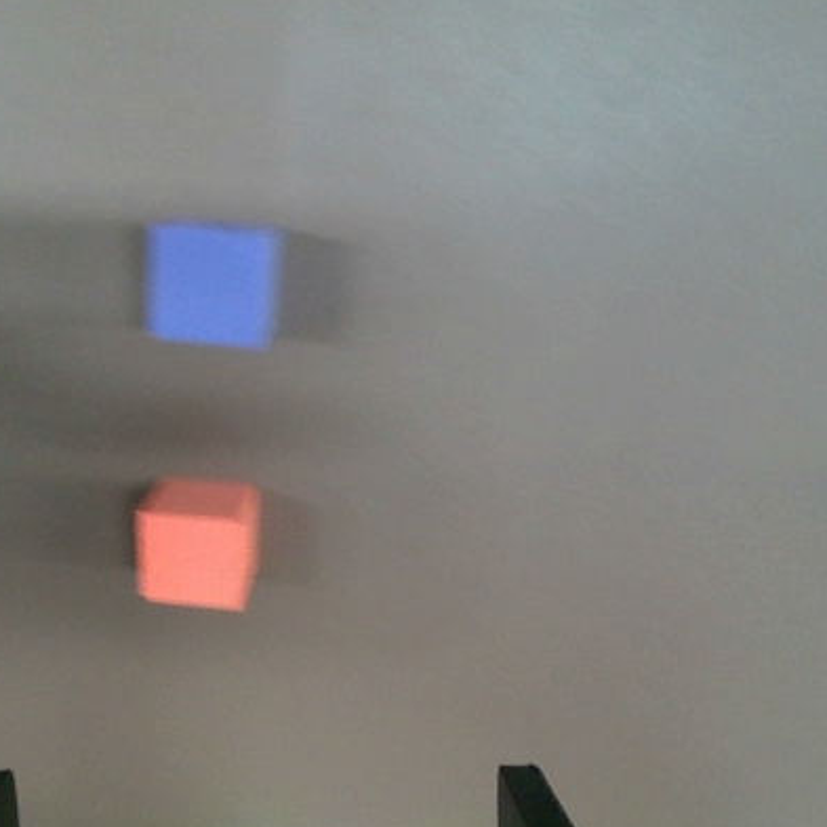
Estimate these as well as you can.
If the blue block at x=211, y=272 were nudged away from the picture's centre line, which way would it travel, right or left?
left
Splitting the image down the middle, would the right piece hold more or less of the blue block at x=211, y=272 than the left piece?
less
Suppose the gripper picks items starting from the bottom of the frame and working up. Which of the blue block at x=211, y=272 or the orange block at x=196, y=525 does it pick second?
the blue block
